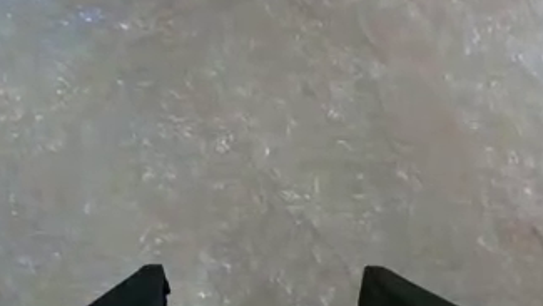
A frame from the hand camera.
- Does the camera see pixel 465,224 from a shorter distance than pixel 55,52?
- Yes.
- the camera and pixel 483,189 less than 20 centimetres apart?
- Yes.
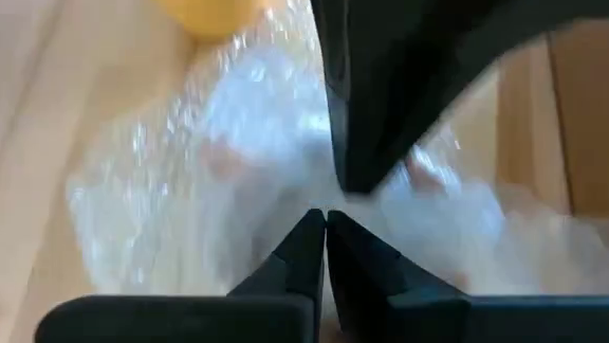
- the camera and pixel 113,10 less than 9 centimetres apart?
- No.
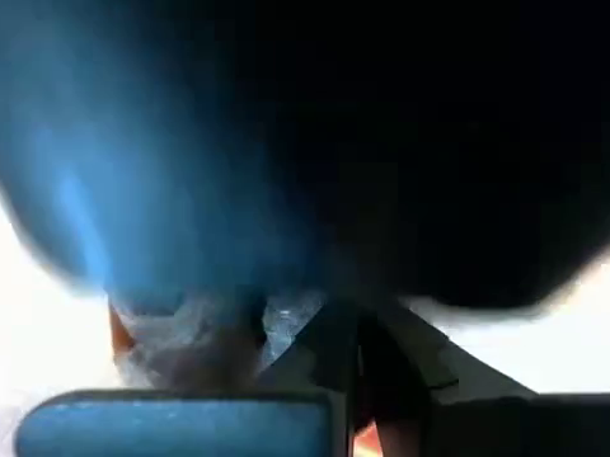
- the camera and pixel 521,362 less than 44 centimetres apart?
- Yes.
